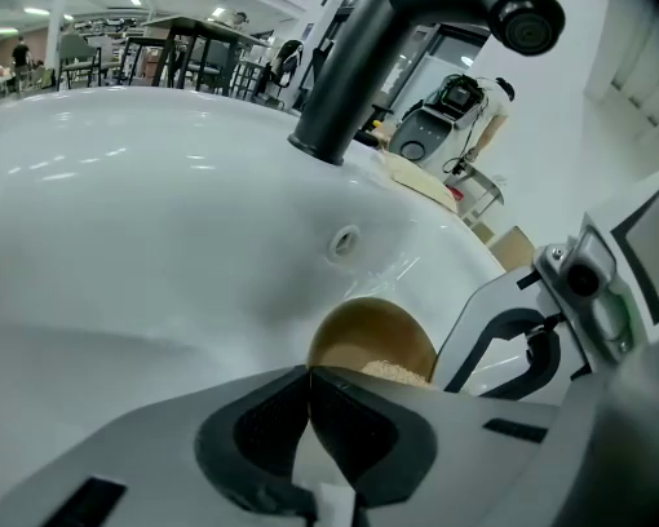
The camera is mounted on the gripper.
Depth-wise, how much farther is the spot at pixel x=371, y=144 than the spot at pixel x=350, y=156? 133.4 cm
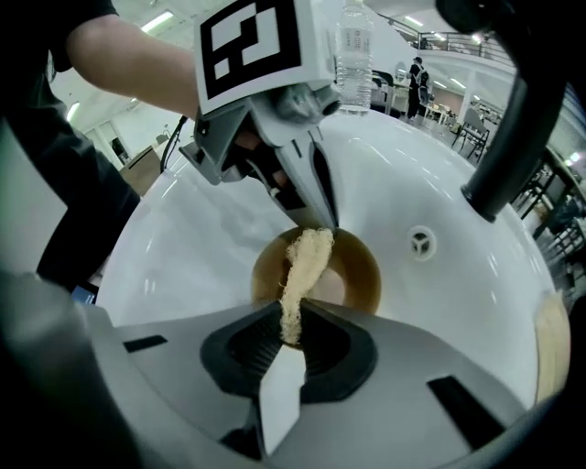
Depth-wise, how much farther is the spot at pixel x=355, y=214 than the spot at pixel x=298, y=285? 6.5 cm
